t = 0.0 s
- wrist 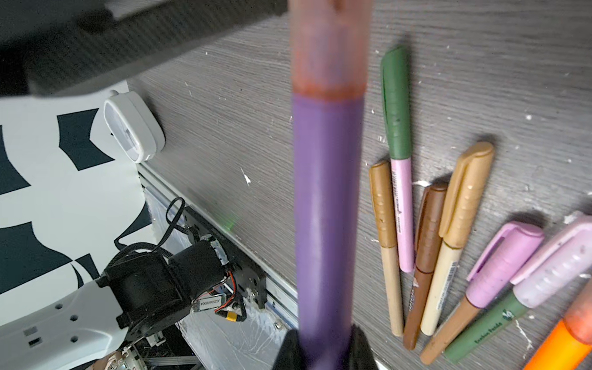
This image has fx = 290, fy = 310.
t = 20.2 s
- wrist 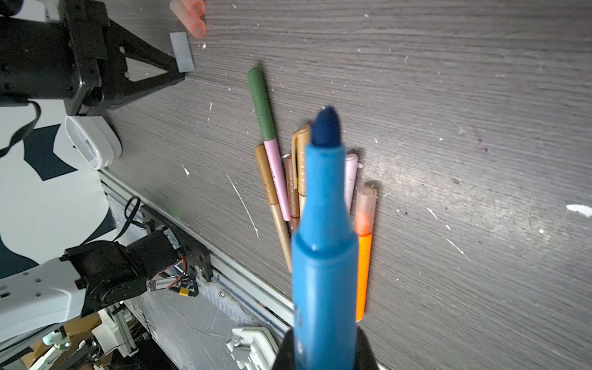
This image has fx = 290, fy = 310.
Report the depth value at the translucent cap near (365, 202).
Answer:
It's about 8.6 inches away.
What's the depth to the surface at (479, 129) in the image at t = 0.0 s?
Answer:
Looks like 5.5 inches.
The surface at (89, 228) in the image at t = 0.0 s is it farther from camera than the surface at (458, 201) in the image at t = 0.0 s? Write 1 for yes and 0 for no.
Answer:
1
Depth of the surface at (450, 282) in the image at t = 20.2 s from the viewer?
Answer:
Its depth is about 8.1 inches.
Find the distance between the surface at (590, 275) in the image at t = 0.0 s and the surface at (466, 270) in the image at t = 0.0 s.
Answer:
approx 2.3 inches
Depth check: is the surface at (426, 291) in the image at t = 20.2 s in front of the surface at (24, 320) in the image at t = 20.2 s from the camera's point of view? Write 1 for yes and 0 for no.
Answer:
1
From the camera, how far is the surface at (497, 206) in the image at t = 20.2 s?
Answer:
Depth: 6.5 inches.
